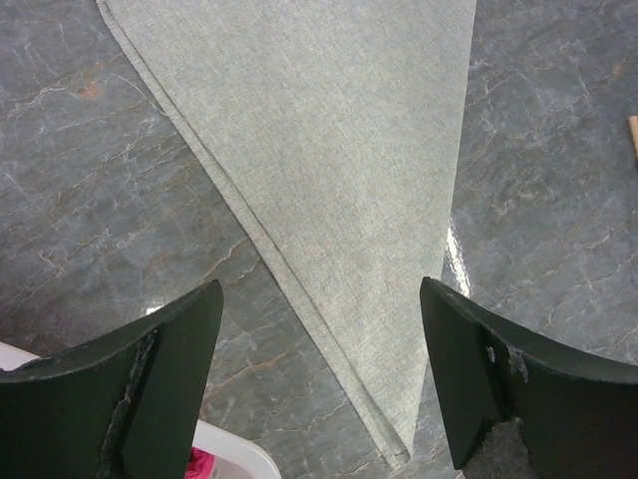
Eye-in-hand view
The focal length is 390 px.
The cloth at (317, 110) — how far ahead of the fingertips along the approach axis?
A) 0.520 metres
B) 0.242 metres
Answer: B)
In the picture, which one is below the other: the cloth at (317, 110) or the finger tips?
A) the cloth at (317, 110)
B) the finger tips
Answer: B)
